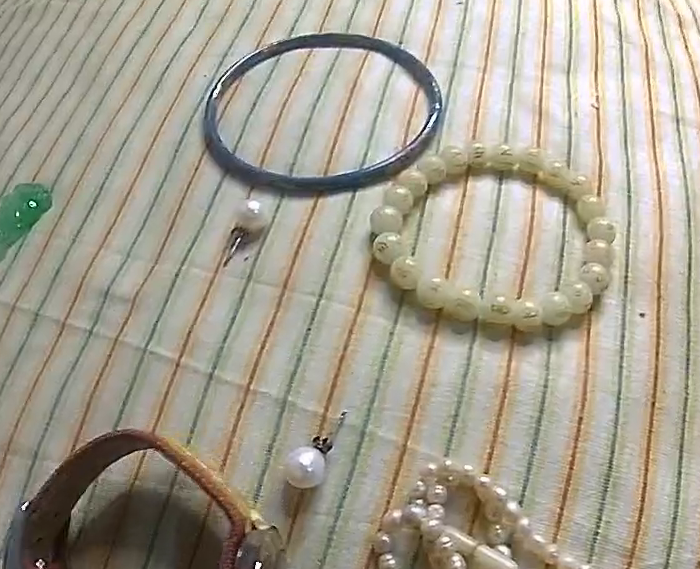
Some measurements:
Find how much deeper point column 404, row 197 is than point column 264, row 524 in this image. -> 45 millimeters
Need depth of point column 337, row 18 from the camera. -> 206 millimeters
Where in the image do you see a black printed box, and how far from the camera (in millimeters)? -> I don't see a black printed box.
Is a red-strapped watch in the frame? -> yep
At which pixel can you see the green pendant, and how far away, in millimeters? -> column 14, row 218, 171 millimeters
